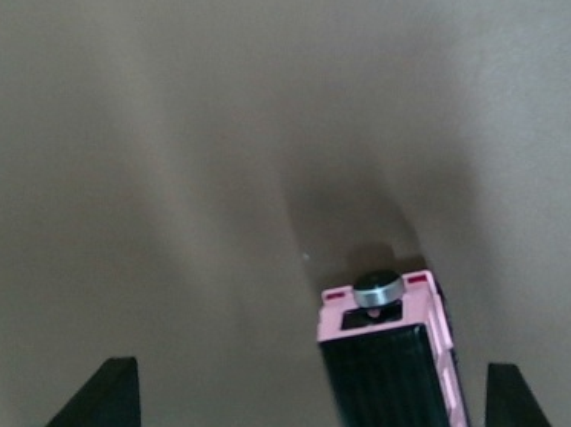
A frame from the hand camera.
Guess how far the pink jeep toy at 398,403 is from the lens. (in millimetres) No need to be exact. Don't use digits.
Two hundred twenty-two millimetres

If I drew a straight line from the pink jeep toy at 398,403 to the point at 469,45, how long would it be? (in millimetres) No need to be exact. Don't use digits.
One hundred forty-four millimetres

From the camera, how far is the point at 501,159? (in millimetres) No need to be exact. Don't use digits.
Two hundred forty-two millimetres

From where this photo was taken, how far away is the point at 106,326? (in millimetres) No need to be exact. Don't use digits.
Three hundred nine millimetres

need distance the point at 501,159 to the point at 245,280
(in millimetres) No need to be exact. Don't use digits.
One hundred twenty-nine millimetres

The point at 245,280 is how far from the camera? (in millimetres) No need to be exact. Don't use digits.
Two hundred eighty-five millimetres

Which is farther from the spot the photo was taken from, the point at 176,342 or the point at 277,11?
The point at 176,342

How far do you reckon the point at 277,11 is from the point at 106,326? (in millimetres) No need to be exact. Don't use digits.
One hundred seventy-five millimetres

